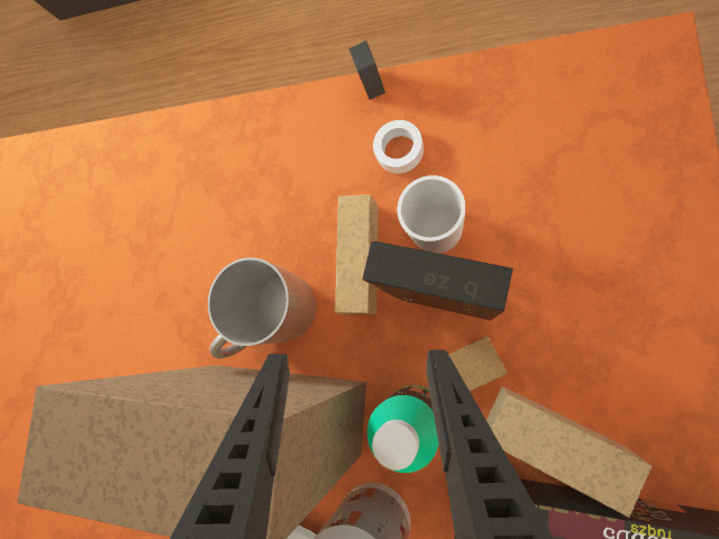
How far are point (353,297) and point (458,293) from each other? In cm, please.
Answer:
16
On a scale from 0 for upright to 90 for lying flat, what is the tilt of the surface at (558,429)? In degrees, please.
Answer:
90
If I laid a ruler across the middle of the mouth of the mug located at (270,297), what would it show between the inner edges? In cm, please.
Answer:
7
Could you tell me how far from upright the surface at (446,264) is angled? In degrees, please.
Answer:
90
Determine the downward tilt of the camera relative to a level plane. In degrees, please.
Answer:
74
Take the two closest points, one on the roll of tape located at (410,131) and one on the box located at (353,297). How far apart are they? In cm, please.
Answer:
4
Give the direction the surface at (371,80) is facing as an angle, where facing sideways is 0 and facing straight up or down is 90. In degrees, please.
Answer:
0
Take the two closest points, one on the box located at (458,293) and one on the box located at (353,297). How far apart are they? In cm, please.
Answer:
2
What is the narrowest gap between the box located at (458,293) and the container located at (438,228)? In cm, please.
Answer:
2
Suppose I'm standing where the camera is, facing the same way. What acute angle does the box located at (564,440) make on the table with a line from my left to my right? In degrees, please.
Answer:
26
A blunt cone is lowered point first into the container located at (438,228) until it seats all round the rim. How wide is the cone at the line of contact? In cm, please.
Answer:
5
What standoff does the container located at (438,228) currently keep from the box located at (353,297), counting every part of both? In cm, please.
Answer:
3
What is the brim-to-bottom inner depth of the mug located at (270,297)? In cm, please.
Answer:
8
